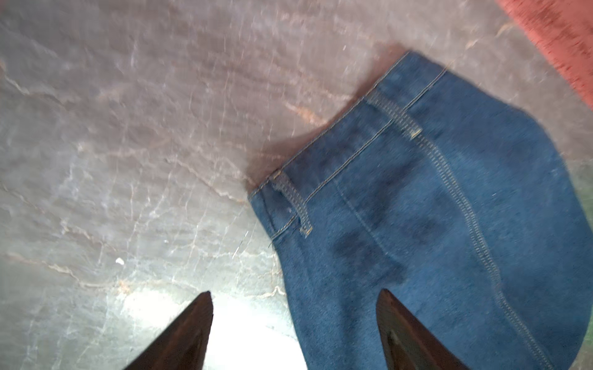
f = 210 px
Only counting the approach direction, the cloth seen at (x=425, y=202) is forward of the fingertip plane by 12 centimetres.
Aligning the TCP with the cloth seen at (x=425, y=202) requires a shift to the right.
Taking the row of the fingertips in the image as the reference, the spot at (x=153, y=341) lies below it.
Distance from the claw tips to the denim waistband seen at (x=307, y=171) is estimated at 13 centimetres.
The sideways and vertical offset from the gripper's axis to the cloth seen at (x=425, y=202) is 13 centimetres right and 2 centimetres down.
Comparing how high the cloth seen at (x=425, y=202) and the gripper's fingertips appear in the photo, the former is higher.
